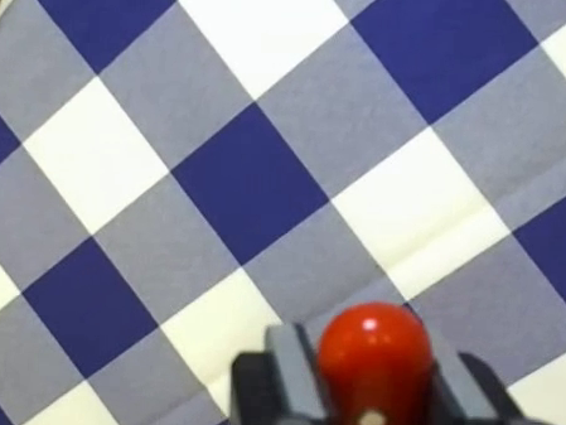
Prompt: Tell me the distance between the camera and the surface at (483, 337). Round it.
Response: approximately 32 centimeters

Prompt: Estimate, in the real 3D scene, the distance from the surface at (109, 93) to the surface at (502, 280). Round it.
Response: approximately 15 centimeters

Prompt: From the surface at (483, 337), how far is the surface at (371, 138)? Round it.
Response: approximately 8 centimeters

